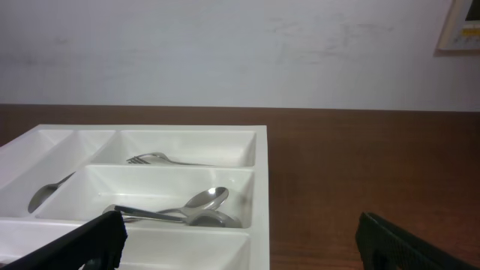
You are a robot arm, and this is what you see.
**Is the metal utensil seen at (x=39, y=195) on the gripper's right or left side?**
Left, no doubt.

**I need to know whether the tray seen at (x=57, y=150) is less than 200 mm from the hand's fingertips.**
No

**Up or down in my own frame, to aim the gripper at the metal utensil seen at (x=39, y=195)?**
You'd move down.

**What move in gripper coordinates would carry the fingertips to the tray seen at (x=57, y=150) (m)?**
Shift 0.298 m left, 0.117 m down and 0.275 m forward.

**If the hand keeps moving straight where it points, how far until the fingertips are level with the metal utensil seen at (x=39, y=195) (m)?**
Roughly 0.201 m.

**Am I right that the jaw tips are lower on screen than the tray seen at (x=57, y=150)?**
Yes.

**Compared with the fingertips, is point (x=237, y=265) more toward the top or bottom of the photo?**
Point (x=237, y=265) is nearer the bottom of the photo than the fingertips.

